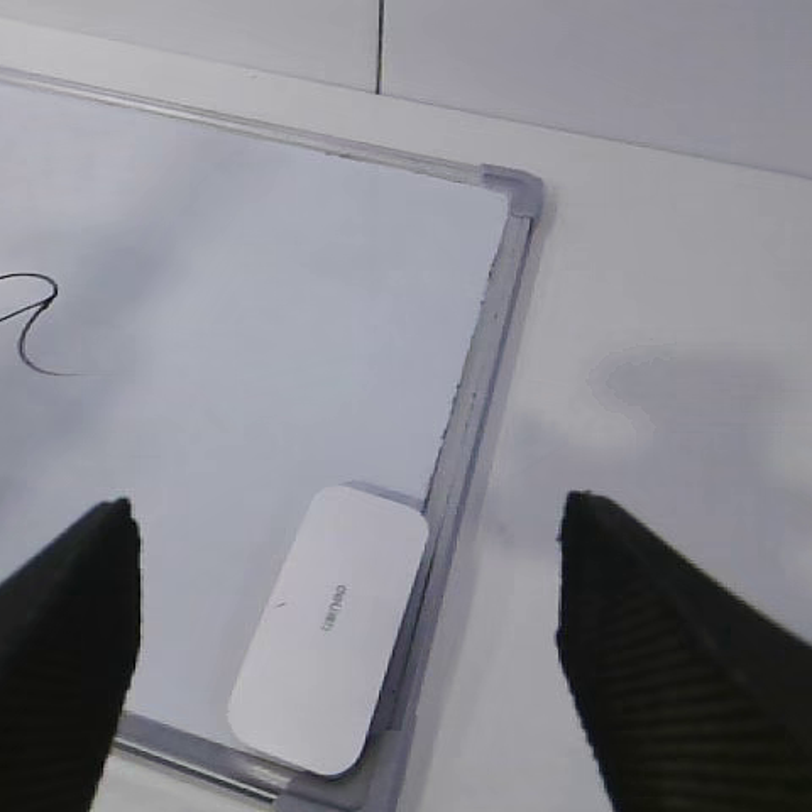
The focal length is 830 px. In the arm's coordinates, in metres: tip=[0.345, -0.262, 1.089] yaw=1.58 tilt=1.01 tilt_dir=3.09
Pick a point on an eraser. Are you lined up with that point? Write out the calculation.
Eraser: at (330, 628)
Where the gripper would land if it went straight down: (271, 799)
Offset right in the image ≈ 0.024 m
Offset up in the image ≈ 0.066 m
Image right, in the arm's axes = (cos(yaw), sin(yaw)) = (cos(1.58), sin(1.58)) = (-0.009, 1.000)
Image up, in the arm's axes = (-sin(yaw), cos(yaw)) = (-1.000, -0.009)
Move = offset right × image right + offset up × image up = 0.024 × (-0.009, 1.000) + 0.066 × (-1.000, -0.009) = (-0.066, 0.023) m
New position = tip + move = (0.345, -0.262) + (-0.066, 0.023) = (0.279, -0.239) m
Length of the move = √((-0.066)² + 0.023²) = 0.070 m
Lined up (within 0.02 m)? 0.070 ≥ 0.02, so no
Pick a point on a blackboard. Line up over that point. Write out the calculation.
Blackboard: at (486, 374)
Where the gripper would land if it went straight down: (271, 799)
Offset right in the image ≈ 0.122 m
Offset up in the image ≈ 0.232 m
Image right, in the arm's axes = (cos(yaw), sin(yaw)) = (cos(1.58), sin(1.58)) = (-0.009, 1.000)
Image up, in the arm's axes = (-sin(yaw), cos(yaw)) = (-1.000, -0.009)
Move = offset right × image right + offset up × image up = 0.122 × (-0.009, 1.000) + 0.232 × (-1.000, -0.009) = (-0.233, 0.120) m
New position = tip + move = (0.345, -0.262) + (-0.233, 0.120) = (0.112, -0.142) m
Length of the move = √((-0.233)² + 0.120²) = 0.262 m
Already lined up (within 0.02 m)? 0.262 ≥ 0.02, so no
